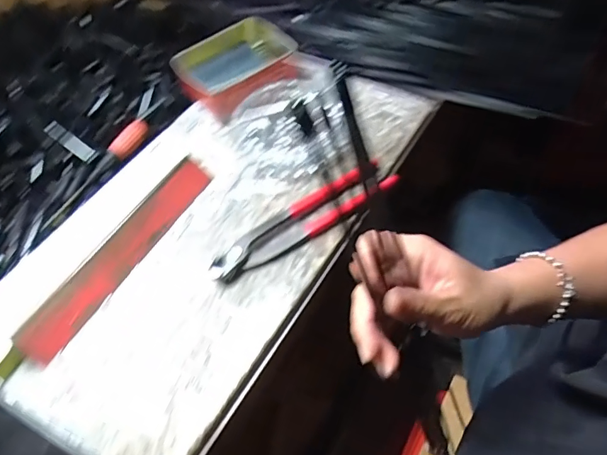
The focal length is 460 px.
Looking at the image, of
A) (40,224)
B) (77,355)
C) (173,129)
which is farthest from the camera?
(173,129)

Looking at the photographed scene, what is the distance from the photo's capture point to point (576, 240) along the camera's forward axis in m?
0.371

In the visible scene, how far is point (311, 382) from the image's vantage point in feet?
2.939

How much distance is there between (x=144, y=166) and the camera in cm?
51.3

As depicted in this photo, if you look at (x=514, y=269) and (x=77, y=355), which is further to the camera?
(x=77, y=355)

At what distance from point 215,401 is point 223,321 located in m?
0.066

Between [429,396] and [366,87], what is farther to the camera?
[429,396]

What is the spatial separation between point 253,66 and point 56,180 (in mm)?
276

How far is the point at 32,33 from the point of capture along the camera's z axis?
0.643 m

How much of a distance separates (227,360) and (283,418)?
1.875 ft

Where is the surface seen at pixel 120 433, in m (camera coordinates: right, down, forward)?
(-0.139, 0.156, 0.354)

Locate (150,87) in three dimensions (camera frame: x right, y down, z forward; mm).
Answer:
(-182, -167, 547)

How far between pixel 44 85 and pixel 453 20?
0.496 metres

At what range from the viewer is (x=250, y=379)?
37.2 cm

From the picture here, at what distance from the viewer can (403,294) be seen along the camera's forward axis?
0.280 metres

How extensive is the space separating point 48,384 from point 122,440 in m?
0.081

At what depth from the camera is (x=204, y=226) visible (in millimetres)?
459

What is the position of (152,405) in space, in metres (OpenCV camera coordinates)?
(-0.118, 0.140, 0.366)

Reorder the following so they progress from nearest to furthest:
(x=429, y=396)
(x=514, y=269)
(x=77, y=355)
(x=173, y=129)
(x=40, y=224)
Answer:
(x=514, y=269) < (x=77, y=355) < (x=40, y=224) < (x=173, y=129) < (x=429, y=396)

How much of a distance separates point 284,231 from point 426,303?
0.181m

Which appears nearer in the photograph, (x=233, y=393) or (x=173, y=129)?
(x=233, y=393)

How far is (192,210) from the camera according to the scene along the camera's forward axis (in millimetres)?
466

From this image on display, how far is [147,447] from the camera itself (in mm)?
347
